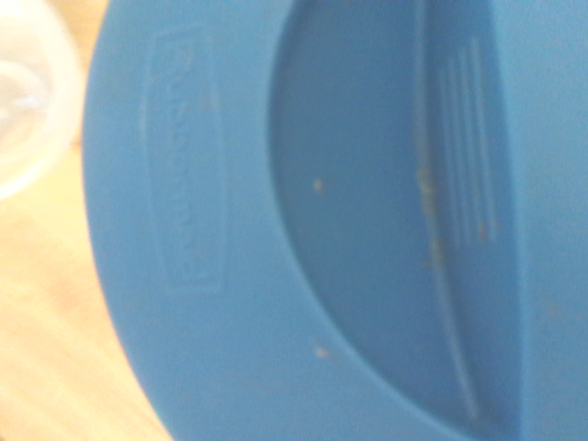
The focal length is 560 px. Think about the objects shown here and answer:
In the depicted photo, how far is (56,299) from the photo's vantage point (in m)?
0.41

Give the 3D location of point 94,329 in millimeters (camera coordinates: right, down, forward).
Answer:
(-148, 84, 413)

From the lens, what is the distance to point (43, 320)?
16.19 inches

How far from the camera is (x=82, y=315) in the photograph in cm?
41.2

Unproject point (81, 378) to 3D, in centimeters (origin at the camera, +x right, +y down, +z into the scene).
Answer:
(-15.8, 12.1, 41.4)

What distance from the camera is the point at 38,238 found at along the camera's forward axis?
40.7cm

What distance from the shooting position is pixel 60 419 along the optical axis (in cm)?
41.4

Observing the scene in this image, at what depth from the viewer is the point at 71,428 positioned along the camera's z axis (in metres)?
0.41

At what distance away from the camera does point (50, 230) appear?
406 mm

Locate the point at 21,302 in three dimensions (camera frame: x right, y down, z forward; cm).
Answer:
(-19.9, 6.4, 41.0)

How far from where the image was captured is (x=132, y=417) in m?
0.42

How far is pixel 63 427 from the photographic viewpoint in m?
0.41
